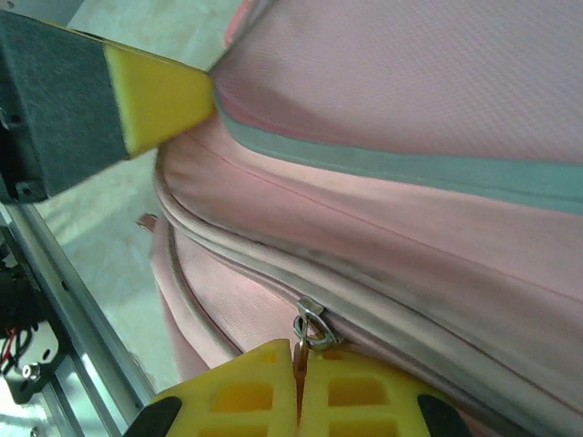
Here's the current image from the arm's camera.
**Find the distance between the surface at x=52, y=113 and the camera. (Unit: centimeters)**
12 centimeters

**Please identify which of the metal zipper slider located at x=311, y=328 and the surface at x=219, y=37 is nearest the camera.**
the metal zipper slider located at x=311, y=328

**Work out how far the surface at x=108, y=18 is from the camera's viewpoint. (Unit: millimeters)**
427 millimeters

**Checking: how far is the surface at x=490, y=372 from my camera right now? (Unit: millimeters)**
60 millimeters

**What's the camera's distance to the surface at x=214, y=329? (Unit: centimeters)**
14 centimeters

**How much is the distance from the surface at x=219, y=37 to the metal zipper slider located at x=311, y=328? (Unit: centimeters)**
32 centimeters

